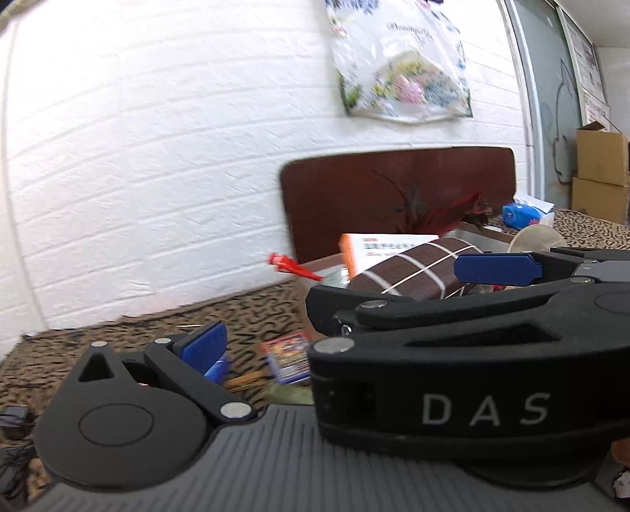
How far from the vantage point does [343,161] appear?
0.609m

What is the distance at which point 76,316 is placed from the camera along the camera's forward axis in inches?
17.78

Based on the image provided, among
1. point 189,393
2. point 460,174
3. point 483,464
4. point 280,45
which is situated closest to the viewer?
point 483,464

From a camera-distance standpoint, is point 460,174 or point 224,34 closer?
point 224,34

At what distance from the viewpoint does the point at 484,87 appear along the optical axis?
0.763 meters

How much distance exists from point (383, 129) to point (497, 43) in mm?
739

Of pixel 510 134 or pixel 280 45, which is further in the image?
pixel 510 134

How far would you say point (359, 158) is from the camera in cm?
62.1

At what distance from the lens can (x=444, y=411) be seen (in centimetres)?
4.3

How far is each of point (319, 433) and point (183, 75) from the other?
61.3cm

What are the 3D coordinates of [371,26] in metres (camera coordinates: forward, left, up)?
(0.511, -0.106, 0.517)

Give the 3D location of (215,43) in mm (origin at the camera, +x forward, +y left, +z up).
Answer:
(447, 219, 427)

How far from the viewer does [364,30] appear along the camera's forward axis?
0.510m

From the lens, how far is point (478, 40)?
0.712 metres

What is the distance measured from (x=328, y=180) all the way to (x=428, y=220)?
30.5 centimetres

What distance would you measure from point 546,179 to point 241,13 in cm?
134.2

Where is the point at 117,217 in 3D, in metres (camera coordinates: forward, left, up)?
(0.461, 0.395, 0.073)

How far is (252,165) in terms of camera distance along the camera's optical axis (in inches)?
21.68

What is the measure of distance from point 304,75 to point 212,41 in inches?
8.36

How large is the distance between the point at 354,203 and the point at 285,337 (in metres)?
0.365

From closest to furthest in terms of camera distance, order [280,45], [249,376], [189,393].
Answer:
[189,393], [249,376], [280,45]

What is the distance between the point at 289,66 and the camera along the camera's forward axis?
0.523 meters

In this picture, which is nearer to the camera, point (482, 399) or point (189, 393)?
point (482, 399)
